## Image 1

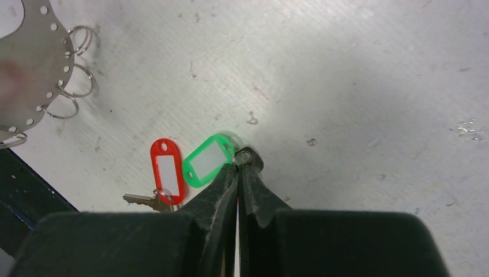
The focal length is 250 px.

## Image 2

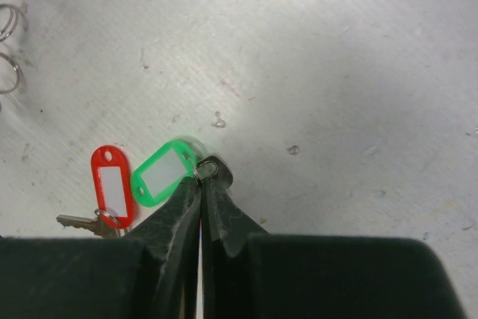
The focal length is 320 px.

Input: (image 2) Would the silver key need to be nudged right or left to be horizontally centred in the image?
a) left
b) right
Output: b
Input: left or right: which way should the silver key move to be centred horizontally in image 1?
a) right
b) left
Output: a
